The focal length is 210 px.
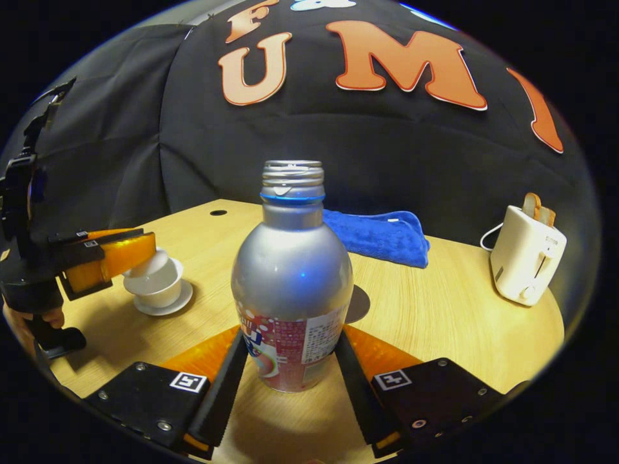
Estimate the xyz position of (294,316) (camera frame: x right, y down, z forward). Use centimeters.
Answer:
(-0.6, 4.1, 8.3)

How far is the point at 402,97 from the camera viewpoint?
0.35 m

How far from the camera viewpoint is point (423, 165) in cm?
43.6

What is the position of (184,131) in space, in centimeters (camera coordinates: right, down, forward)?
(-55.1, -52.8, 71.7)

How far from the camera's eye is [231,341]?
11.2cm

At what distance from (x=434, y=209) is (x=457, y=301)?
30.1cm

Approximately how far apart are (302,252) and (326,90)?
21.83 inches

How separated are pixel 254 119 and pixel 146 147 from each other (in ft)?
2.05

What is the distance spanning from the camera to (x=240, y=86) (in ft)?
1.70

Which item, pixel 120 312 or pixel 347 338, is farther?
pixel 120 312

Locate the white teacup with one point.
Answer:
[160, 287]

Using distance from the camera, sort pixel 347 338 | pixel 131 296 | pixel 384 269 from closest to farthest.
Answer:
pixel 347 338, pixel 131 296, pixel 384 269

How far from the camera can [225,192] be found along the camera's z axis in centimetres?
81.1

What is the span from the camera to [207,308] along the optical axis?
246mm

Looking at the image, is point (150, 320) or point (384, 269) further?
point (384, 269)

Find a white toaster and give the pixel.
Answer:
[526,263]

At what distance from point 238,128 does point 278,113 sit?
17.4cm

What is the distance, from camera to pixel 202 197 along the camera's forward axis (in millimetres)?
887

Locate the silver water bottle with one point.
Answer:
(291, 276)

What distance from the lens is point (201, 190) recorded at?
2.823ft

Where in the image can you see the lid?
(149, 263)
